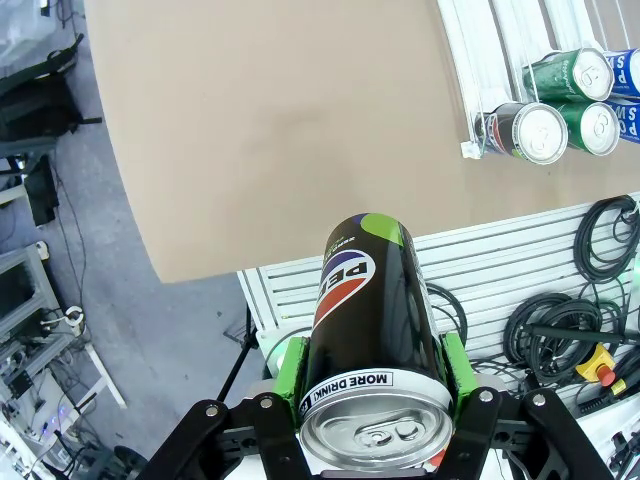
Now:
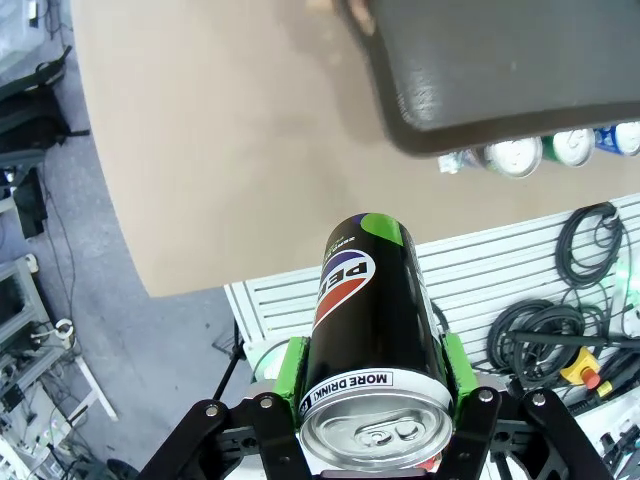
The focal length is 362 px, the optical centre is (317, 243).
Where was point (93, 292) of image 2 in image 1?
[104, 279]
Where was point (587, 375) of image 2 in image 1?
[602, 372]
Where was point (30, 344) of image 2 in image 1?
[39, 331]
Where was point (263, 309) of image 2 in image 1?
[277, 297]
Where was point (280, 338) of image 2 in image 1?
[294, 327]
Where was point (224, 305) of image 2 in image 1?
[237, 292]
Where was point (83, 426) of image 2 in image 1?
[91, 413]
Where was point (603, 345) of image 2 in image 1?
[619, 342]
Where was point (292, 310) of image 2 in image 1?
[307, 298]
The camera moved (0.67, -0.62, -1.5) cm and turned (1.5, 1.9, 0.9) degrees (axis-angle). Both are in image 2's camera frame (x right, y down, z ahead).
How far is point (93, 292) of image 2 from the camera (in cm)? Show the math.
In image 1: (104, 279)
Lens distortion: too large to triangulate
Estimated depth ≈ 167.2 cm
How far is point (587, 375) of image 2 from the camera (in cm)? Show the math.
In image 1: (602, 372)
Lens distortion: too large to triangulate
Estimated depth ≈ 60.1 cm
